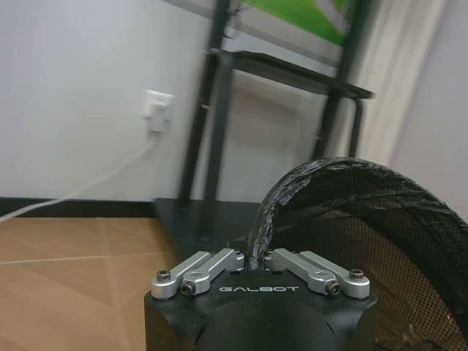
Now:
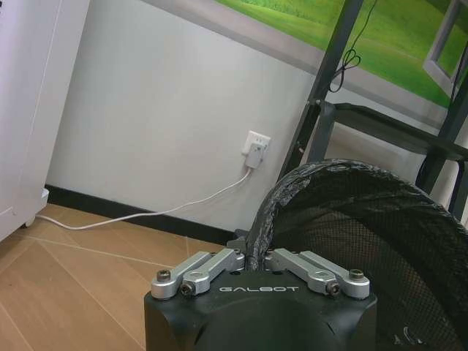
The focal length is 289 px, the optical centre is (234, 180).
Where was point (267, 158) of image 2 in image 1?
[172, 119]
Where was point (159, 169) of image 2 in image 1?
[45, 149]
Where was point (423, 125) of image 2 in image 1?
[320, 65]
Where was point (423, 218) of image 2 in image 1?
moved
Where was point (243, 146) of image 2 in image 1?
[143, 109]
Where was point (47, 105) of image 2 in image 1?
out of view
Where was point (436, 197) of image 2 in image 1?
[337, 133]
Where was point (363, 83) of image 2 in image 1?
[260, 25]
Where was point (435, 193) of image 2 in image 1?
[336, 129]
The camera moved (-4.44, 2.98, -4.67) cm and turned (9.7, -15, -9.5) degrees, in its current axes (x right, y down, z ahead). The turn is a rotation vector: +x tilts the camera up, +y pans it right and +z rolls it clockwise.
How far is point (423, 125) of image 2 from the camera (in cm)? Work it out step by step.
Same point in image 1: (320, 65)
Lens distortion: small
Without the rotation = (320, 65) rotated by (-9.7, 15, 9.5) degrees = (420, 131)
Shift in y = 131 - 125 = 6 px, too small to triangulate
Depth ~ 113.5 cm
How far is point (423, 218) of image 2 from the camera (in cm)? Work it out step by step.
Same point in image 1: it moved, so can't triangulate
Depth ~ 25.7 cm
